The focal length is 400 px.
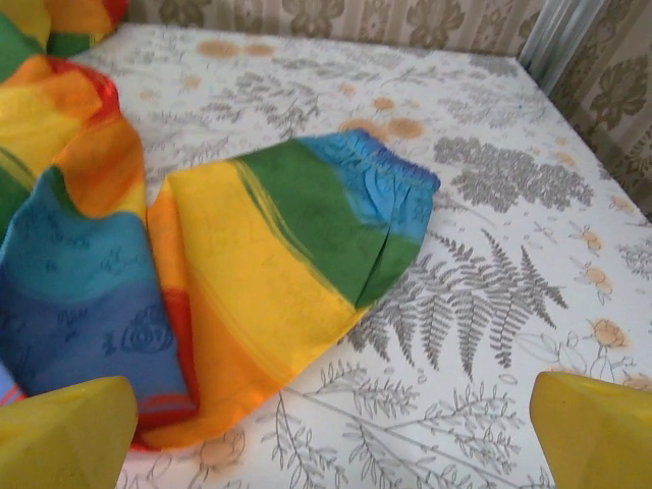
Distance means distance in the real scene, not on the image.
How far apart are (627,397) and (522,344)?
15.4cm

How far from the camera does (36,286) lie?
0.170 meters

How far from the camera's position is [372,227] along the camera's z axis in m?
0.252

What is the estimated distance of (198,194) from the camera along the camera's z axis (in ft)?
0.760

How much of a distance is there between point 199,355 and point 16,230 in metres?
0.095

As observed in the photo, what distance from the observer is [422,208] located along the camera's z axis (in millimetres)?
250

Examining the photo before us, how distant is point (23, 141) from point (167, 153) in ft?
0.289

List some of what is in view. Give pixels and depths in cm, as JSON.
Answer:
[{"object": "blue cuff", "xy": [392, 178], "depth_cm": 27.3}]

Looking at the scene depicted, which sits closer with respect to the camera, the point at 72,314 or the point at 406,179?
the point at 72,314

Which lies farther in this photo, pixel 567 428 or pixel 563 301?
pixel 563 301

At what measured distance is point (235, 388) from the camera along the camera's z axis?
0.567 ft

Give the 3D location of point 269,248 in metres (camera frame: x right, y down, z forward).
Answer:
(-0.034, 0.002, 0.231)

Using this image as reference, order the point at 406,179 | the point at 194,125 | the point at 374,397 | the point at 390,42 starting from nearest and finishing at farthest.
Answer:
the point at 374,397 < the point at 406,179 < the point at 194,125 < the point at 390,42

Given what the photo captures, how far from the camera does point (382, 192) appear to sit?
268mm

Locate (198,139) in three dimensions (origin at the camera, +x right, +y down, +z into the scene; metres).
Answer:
(-0.098, -0.079, 0.296)

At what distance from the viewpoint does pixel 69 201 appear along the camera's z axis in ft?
0.664

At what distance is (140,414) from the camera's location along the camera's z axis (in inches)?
5.88

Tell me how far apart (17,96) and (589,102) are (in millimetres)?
514
